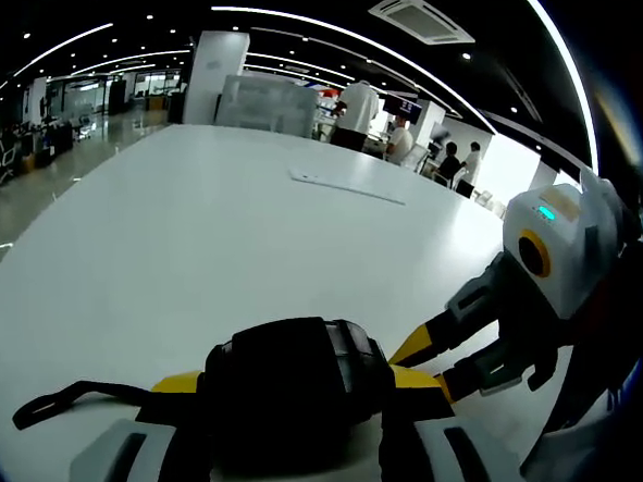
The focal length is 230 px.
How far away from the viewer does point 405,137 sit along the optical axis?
276.7 cm

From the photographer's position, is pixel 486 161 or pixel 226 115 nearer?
pixel 226 115

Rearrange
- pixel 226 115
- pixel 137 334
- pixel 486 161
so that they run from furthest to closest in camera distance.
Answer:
pixel 486 161 > pixel 226 115 > pixel 137 334

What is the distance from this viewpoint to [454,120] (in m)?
5.46

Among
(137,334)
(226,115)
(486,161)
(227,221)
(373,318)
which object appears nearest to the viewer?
(137,334)

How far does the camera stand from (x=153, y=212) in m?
0.24

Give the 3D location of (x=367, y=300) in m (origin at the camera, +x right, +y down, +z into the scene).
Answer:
(0.045, 0.058, 0.216)

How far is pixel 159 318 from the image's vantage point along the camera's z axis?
13.5 cm

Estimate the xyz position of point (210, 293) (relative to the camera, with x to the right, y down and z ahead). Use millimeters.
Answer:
(-92, 42, 171)

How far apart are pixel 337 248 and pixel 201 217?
6.83 inches

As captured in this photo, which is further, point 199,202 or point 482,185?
point 482,185

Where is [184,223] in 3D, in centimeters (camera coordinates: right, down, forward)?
(-16.1, -2.3, 23.7)

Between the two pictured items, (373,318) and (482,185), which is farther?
(482,185)

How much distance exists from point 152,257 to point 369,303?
218 millimetres

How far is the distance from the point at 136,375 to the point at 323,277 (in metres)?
0.19

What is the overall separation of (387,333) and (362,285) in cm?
6.0

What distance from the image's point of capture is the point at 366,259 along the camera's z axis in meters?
0.28

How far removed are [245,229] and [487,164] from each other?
22.172 feet

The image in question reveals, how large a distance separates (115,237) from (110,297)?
0.298ft

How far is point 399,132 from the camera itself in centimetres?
277.6

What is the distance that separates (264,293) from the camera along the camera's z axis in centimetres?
19.0

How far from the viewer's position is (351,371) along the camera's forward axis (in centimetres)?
7.0

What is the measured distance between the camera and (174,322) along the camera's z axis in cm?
13.8
